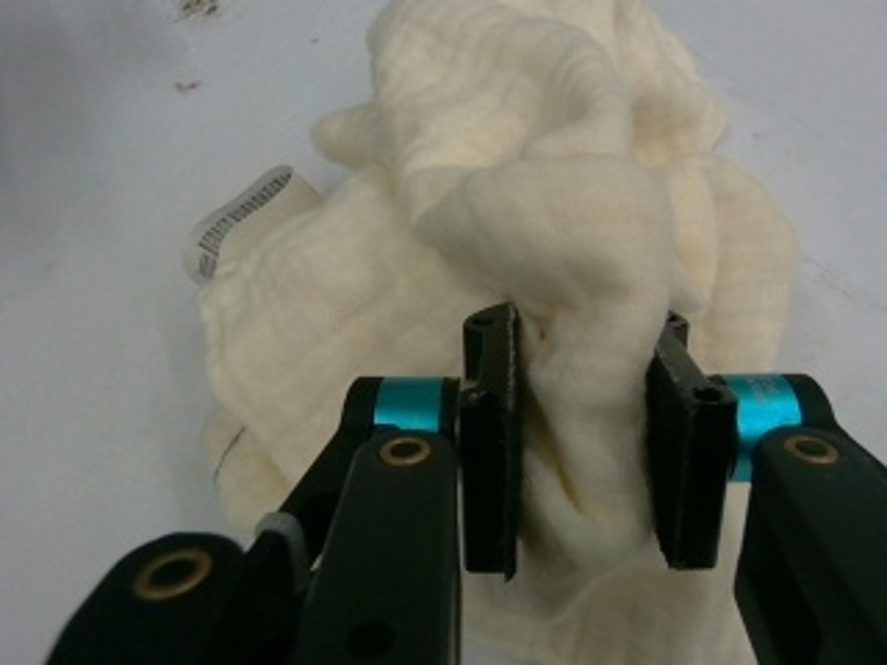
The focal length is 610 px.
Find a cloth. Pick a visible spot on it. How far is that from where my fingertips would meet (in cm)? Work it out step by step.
Where the fingertips would meet: pixel (554, 367), depth ~ 11.2 cm
Cloth: pixel (541, 192), depth ~ 9.6 cm
Ahead = object depth - fingertip depth = 9.6 - 11.2 = -1.6 cm
Right of the fingertips ~ -0.3 cm
Down from the fingertips ~ -2.9 cm
Straight-line distance = sqrt(ahead**2 + right**2 + down**2) = sqrt((-1.6)**2 + (-0.3)**2 + (-2.9)**2) = 3.3 cm
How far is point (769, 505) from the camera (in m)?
0.065
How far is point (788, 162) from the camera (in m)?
0.181
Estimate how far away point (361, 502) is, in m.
0.061
